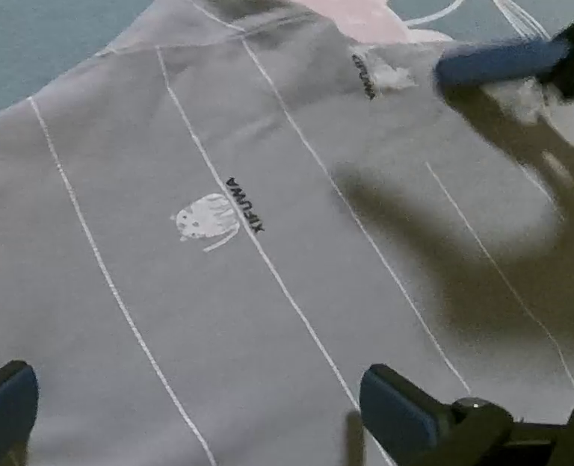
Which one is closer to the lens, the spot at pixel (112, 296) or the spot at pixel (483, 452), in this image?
Pretty sure it's the spot at pixel (483, 452).
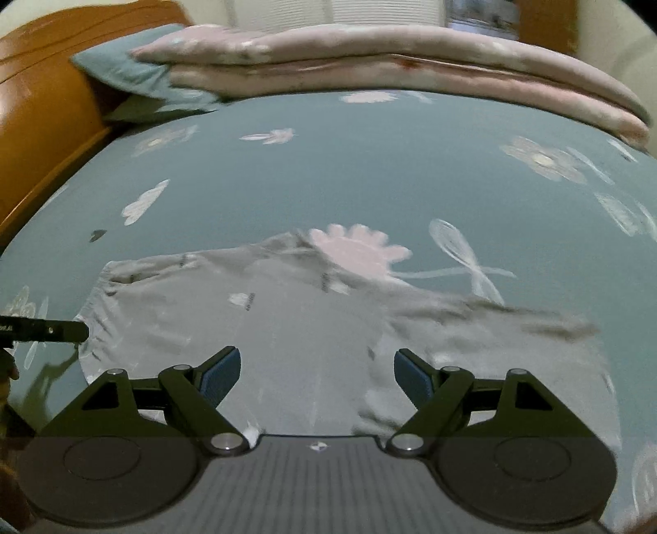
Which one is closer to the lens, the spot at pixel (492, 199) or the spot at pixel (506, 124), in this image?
Pretty sure it's the spot at pixel (492, 199).
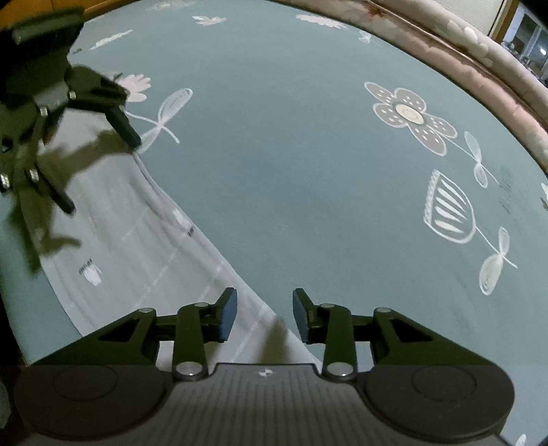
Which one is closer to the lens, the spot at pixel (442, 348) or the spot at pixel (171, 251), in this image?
Pretty sure it's the spot at pixel (442, 348).
